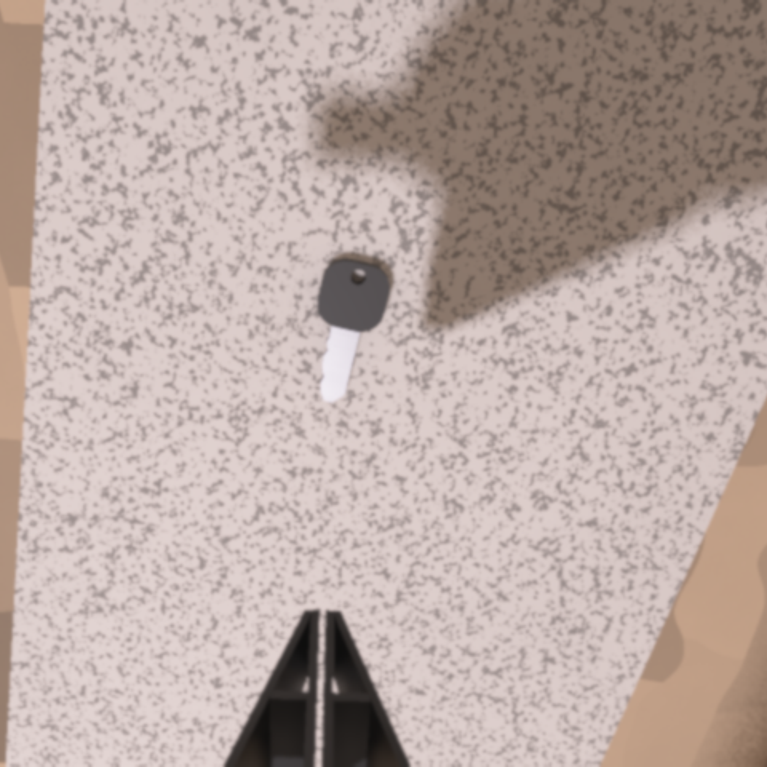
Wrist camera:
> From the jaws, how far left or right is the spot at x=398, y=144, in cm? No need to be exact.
2 centimeters to the right, approximately.
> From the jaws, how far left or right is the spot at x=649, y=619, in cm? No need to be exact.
10 centimeters to the right, approximately.
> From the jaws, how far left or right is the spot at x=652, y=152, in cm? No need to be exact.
8 centimeters to the right, approximately.
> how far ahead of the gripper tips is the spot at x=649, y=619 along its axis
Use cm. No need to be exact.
Approx. 8 centimeters.
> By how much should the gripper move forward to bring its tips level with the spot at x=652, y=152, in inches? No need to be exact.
4 inches forward.
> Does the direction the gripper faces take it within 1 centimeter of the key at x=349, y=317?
Nope
